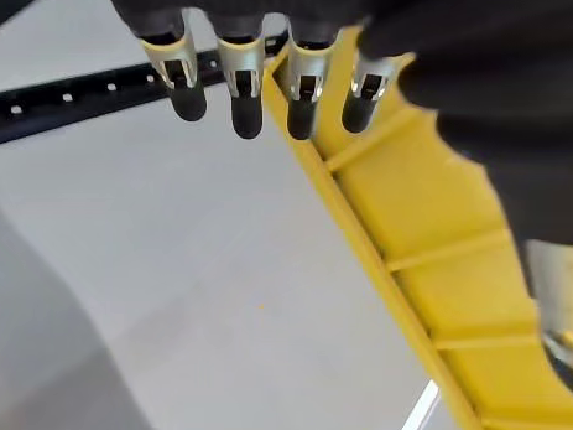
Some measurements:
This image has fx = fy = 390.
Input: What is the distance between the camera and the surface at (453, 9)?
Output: It's 8.4 cm away.
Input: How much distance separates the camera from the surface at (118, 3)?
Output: Its depth is about 11.0 cm.
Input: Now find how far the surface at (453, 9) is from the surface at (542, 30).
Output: approx 1.9 cm
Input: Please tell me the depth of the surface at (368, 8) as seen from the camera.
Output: Depth: 9.3 cm.
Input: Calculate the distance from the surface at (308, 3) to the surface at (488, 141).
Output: They're about 7.5 cm apart.
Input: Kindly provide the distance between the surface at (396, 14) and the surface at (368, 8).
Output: Roughly 0.7 cm.
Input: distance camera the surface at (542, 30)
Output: Around 8.5 cm.
